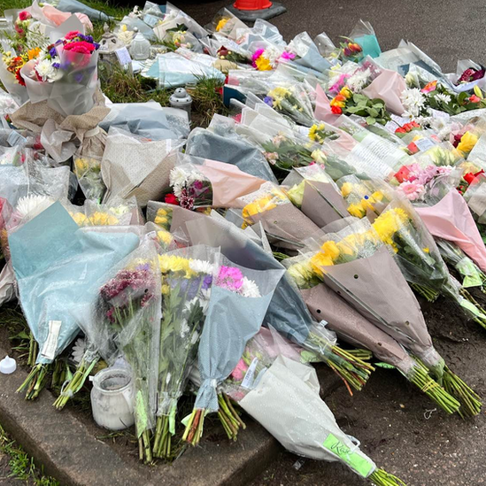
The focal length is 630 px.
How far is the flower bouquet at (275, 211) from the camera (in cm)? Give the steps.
Edge pixels: (250, 193), (303, 247)
Physical size ≈ 32.2 cm
Size in pixels = √((303 - 250)² + (247 - 193)²) = 76 px
Depth = focal length · physical size / size in pixels = 630 · 32.2 / 76 = 266.9 cm
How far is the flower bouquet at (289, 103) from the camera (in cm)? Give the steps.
Edge pixels: (267, 92), (316, 122)
Physical size ≈ 34.3 cm
Size in pixels = √((316 - 267)² + (122 - 92)²) = 57 px
Depth = focal length · physical size / size in pixels = 630 · 34.3 / 57 = 379.1 cm
